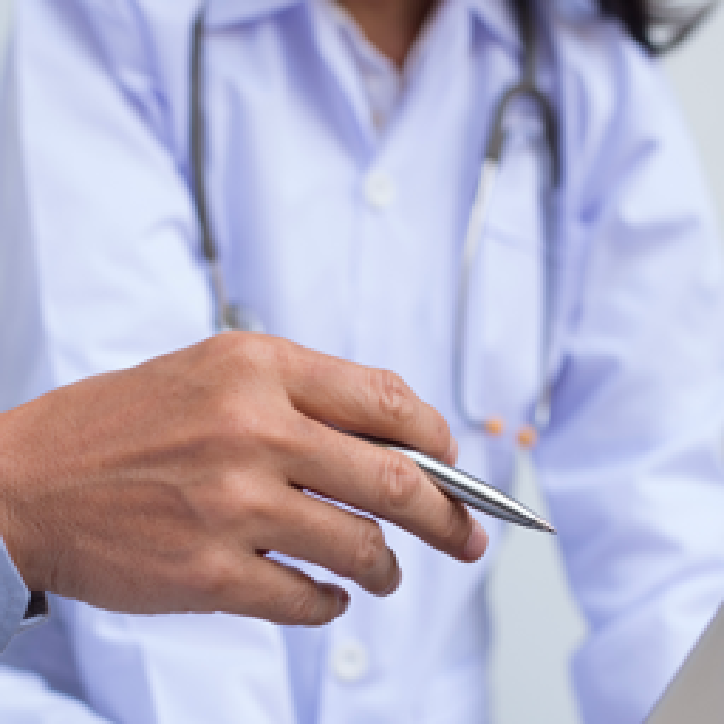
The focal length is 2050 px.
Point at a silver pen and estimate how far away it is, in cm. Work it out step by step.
Position in the image: (470, 490)
Edges: (357, 434), (555, 533)
Span in the image = √((555 - 357)² + (533 - 434)²) = 221 px
Actual span ≈ 6.7 cm
Depth = focal length × actual span / span in the image = 2050 × 6.7 / 221 = 62.1 cm
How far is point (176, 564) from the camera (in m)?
0.640
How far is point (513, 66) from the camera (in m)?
1.189
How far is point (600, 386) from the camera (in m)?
1.194
